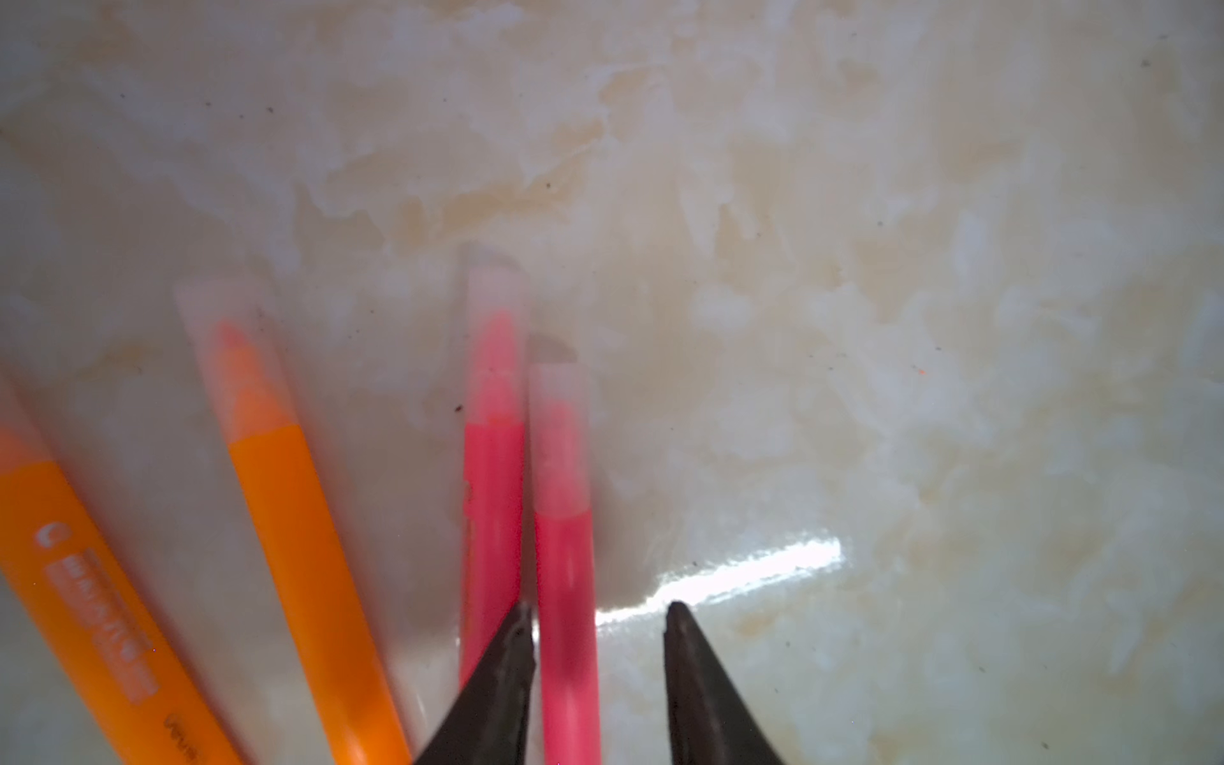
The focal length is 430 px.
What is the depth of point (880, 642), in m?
0.13
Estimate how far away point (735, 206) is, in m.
0.12
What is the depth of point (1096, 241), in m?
0.13
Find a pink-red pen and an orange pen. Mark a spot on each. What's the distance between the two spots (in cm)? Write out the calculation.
Pink-red pen: at (554, 380), depth ≈ 11.7 cm
Orange pen: at (227, 322), depth ≈ 10.9 cm
Gap in the image plane ≈ 8.4 cm
Depth gap = 11.7 − 10.9 = 0.8 cm
Distance = √(gap in the image plane² + depth gap²) = √(8.4² + 0.8²) = 8.4 cm
